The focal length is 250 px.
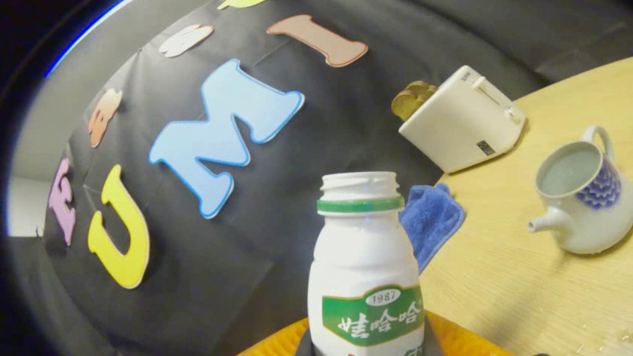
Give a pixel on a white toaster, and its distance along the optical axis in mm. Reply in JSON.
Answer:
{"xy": [463, 121], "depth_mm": 317}

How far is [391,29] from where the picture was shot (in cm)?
56.5

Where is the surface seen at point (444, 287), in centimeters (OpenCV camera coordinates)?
(16.1, 16.0, 24.8)

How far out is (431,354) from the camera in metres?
0.069

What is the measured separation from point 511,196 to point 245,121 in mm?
557

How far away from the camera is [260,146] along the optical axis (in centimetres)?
53.6

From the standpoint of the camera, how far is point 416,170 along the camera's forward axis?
0.514 m

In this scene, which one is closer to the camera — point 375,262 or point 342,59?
point 375,262

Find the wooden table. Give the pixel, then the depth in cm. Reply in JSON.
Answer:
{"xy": [526, 290], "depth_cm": 12.9}

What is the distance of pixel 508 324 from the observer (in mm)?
117

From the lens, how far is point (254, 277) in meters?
0.503

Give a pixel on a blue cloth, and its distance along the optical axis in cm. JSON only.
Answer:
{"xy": [429, 218], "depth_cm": 35.9}

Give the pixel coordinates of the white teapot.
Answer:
(583,196)

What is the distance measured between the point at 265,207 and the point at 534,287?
498mm

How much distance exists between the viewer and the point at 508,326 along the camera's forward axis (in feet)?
0.378

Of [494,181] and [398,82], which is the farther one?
[398,82]

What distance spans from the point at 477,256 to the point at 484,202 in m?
0.118

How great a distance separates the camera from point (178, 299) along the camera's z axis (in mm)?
515

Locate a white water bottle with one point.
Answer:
[364, 290]

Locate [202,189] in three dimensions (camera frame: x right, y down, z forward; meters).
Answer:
(-0.276, 0.022, 0.536)

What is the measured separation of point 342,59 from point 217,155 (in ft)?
1.340

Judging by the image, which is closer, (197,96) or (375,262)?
(375,262)
